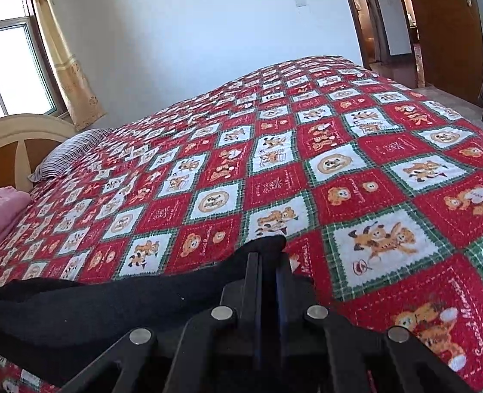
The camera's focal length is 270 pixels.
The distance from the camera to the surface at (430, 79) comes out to 207 cm.
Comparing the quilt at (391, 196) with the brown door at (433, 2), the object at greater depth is the brown door.
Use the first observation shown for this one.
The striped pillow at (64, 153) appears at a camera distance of 134 cm.
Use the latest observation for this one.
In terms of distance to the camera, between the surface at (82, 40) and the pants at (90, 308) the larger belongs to the surface at (82, 40).
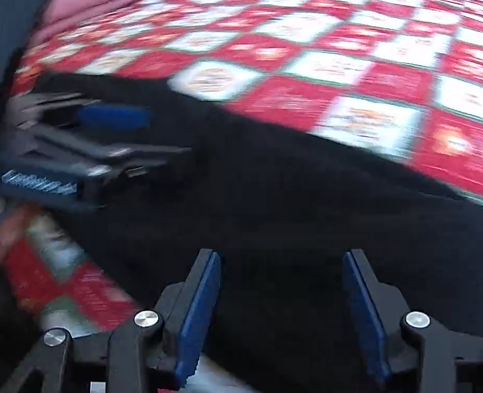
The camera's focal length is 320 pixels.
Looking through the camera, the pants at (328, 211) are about 17 cm away.
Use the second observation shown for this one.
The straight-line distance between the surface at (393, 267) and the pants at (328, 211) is 5 cm.
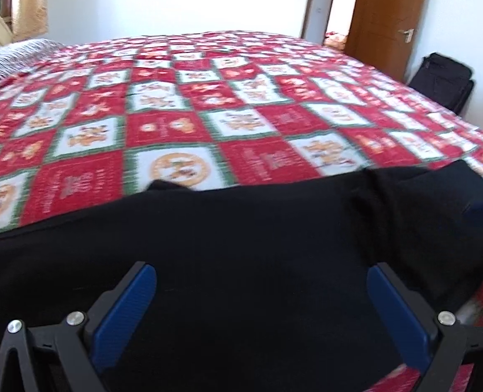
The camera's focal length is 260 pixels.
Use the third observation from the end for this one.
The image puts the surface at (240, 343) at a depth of 7 cm.
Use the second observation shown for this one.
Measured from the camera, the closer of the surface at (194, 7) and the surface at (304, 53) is the surface at (304, 53).
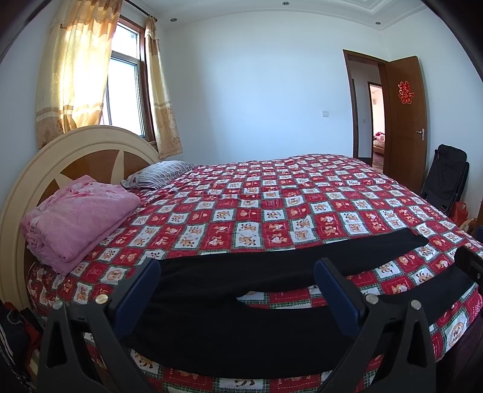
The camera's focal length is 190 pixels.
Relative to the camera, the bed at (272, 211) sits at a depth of 71 cm.
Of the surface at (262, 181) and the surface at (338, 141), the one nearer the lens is the surface at (262, 181).
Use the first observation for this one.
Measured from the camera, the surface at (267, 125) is 61 cm away.
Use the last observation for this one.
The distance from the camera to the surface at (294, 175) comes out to 108 cm.
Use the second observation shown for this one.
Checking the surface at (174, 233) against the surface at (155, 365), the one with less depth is the surface at (155, 365).
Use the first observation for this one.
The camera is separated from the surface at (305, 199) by 32 cm.
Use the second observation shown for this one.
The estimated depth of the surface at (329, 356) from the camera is 13 cm.
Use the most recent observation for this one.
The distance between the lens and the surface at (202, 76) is 200 cm.
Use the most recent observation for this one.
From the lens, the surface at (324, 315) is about 27 cm away.
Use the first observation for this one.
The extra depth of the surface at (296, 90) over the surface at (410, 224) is 59 cm.
